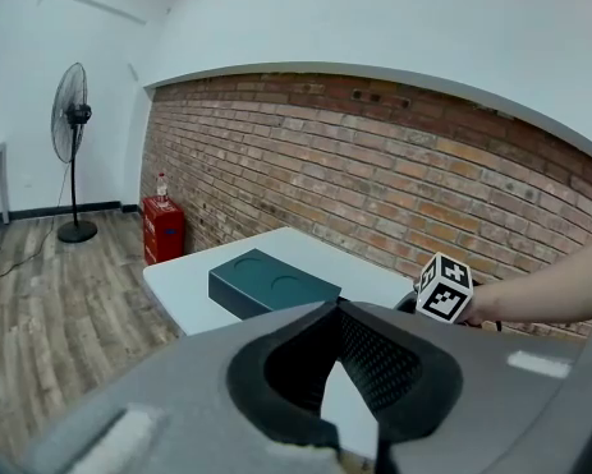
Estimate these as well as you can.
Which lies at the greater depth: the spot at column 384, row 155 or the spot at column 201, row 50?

the spot at column 201, row 50

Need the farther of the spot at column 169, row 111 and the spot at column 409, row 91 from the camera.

the spot at column 169, row 111

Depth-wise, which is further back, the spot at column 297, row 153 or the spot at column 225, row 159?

the spot at column 225, row 159

